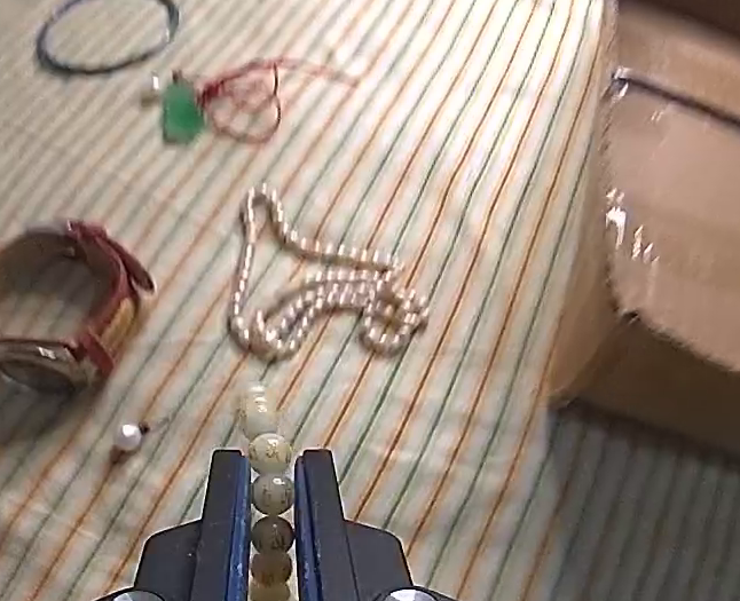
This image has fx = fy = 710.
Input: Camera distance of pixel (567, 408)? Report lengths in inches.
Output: 9 inches
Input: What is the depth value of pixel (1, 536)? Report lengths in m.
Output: 0.19 meters
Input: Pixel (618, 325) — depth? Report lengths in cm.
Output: 17 centimeters
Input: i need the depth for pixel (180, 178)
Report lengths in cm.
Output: 26 centimeters
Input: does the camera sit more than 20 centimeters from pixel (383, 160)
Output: yes
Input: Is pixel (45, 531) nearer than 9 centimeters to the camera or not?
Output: no
